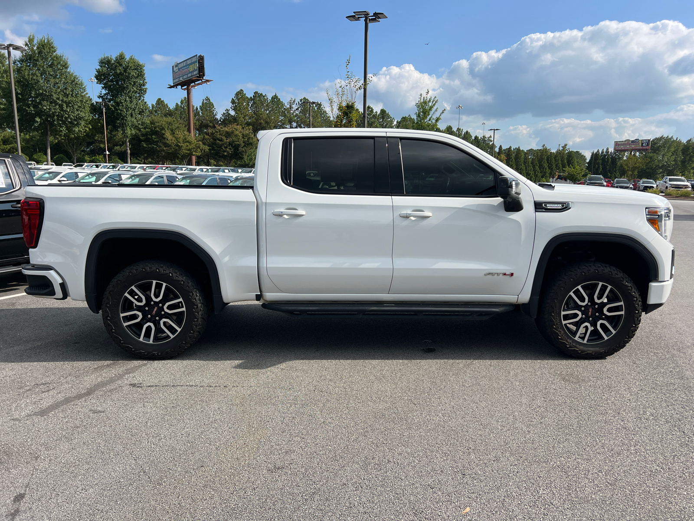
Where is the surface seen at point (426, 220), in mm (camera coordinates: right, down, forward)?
(676, -342, 4375)

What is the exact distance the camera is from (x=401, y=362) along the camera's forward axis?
15.0ft

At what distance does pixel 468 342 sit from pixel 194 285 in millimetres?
2727

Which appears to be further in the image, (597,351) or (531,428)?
(597,351)

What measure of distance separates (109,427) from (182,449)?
63cm

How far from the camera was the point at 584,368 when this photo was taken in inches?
176

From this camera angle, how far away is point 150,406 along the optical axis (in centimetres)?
368

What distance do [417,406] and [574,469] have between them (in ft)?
3.65

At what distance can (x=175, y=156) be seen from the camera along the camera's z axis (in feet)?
199

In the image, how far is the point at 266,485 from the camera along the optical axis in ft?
8.95

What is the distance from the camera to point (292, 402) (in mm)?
3740

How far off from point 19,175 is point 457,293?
6.52 meters

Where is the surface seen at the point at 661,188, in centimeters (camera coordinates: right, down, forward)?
(3158, -721, 5150)

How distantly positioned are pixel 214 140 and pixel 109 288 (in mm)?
64744

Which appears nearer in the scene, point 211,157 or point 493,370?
point 493,370

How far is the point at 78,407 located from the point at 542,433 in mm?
3212

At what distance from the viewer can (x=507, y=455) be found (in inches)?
119

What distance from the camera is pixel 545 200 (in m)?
4.42

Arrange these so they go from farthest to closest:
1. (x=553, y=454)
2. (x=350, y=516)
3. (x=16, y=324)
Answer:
(x=16, y=324) > (x=553, y=454) > (x=350, y=516)

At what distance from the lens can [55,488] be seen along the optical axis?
271 cm

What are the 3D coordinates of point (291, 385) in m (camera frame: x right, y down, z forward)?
(-0.44, 0.99, 4.05)

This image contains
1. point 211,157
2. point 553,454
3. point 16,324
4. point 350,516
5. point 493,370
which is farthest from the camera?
point 211,157

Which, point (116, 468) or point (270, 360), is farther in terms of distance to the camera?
point (270, 360)
